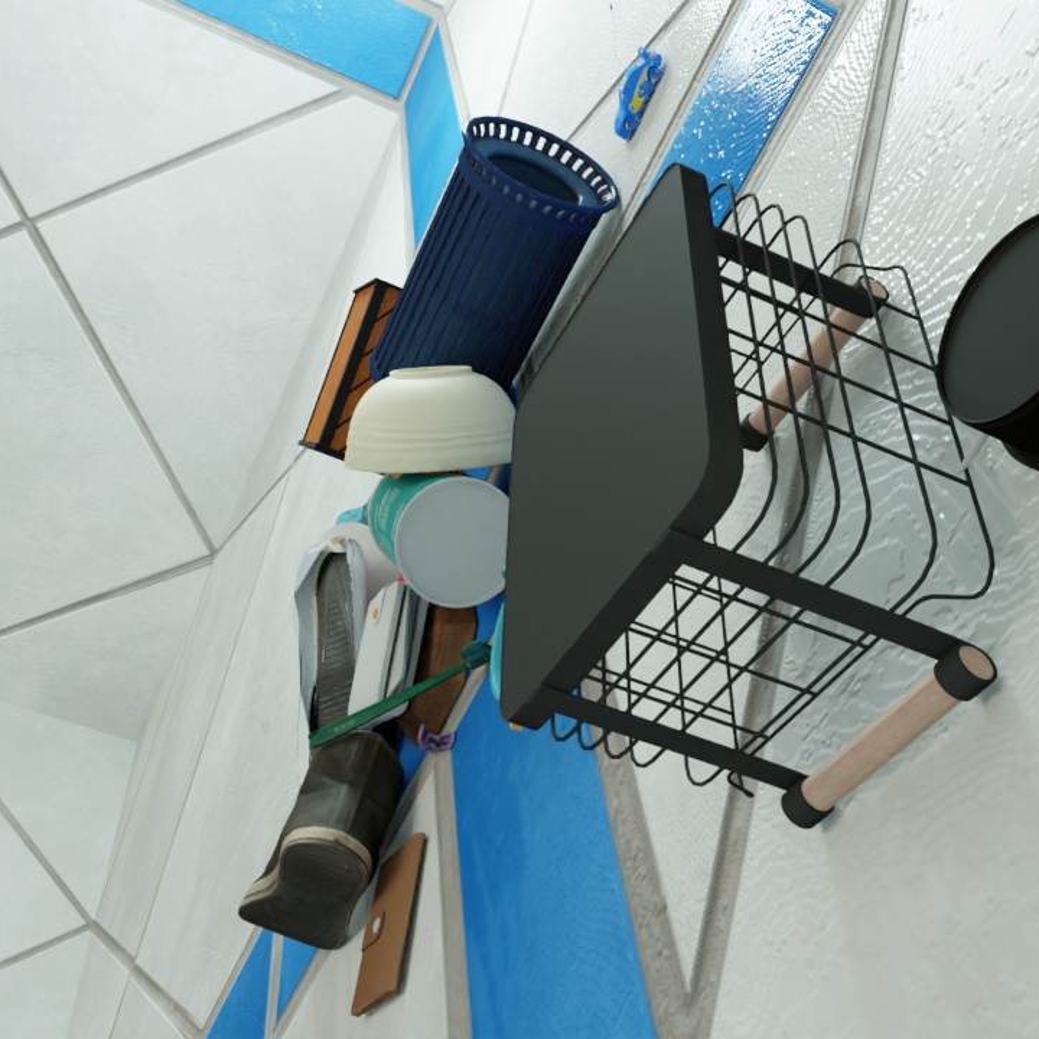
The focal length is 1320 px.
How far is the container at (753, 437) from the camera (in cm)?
56.0
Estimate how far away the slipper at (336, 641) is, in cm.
119.9
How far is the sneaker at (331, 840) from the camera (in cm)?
110.7
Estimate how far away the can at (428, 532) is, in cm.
106.3
